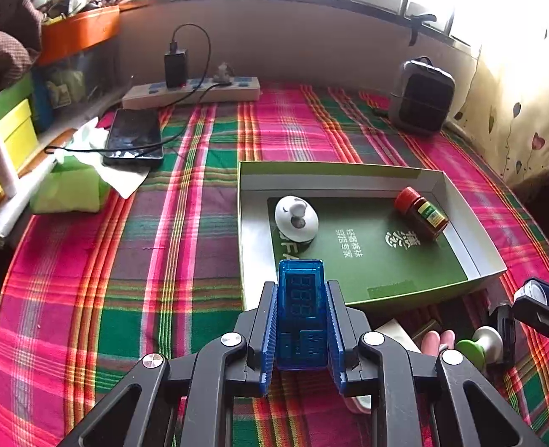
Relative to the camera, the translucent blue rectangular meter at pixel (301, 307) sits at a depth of 115 millimeters.
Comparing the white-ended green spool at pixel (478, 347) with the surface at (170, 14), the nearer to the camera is the white-ended green spool at pixel (478, 347).
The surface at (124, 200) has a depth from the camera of 239 millimeters.
